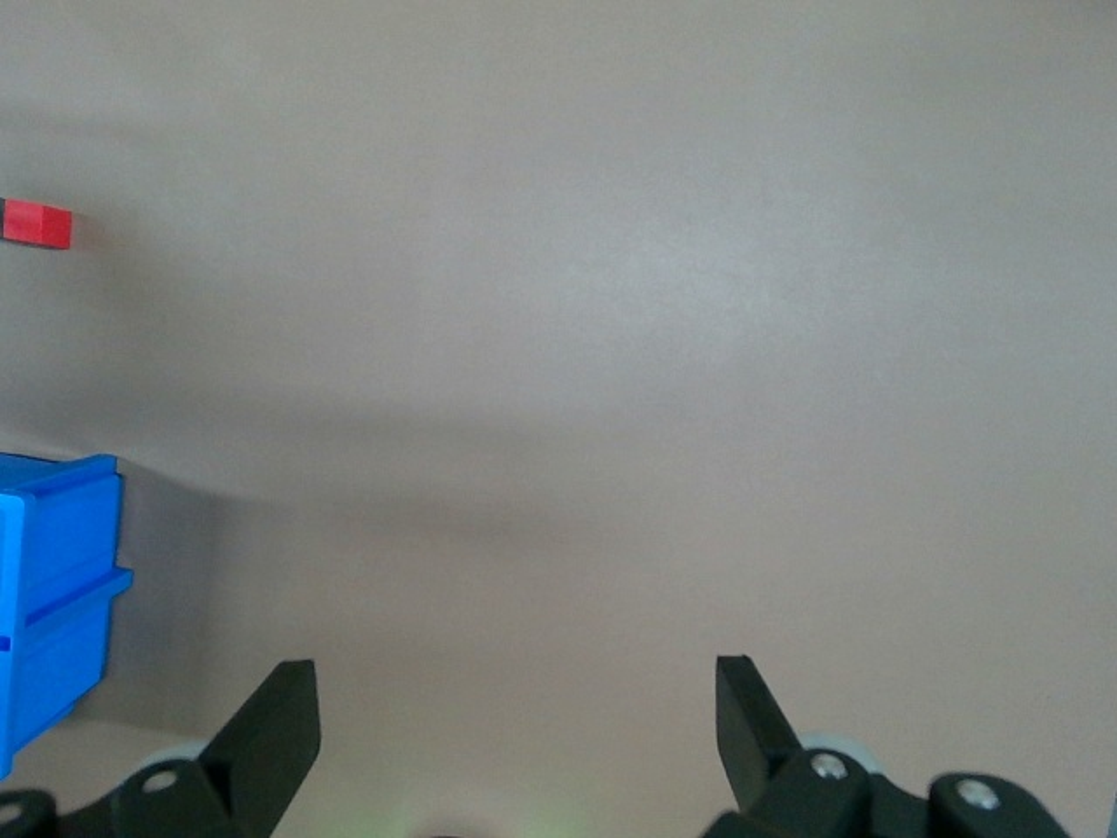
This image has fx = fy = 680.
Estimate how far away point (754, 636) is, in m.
0.69
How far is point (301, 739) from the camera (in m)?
0.14
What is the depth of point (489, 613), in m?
0.69
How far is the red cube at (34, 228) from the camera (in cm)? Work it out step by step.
Real size ≈ 3.9 cm
Edges: (31, 246), (39, 203)
Size in pixels = √((39 - 31)² + (246 - 203)²) = 44 px
Depth = focal length · real size / size in pixels = 680 · 3.9 / 44 = 60.3 cm
